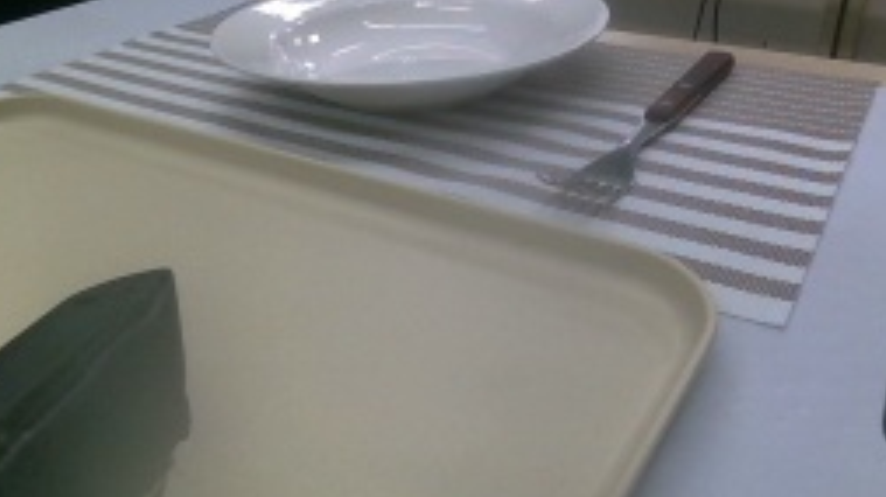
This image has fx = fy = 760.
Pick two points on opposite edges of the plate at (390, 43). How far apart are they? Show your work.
Real size ≈ 19.1 cm
Edges: (219, 56), (603, 27)
Size in the image = √((603 - 219)² + (56 - 27)²) = 385 px
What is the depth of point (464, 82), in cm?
33.3
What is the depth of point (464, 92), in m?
0.352
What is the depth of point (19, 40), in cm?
53.1
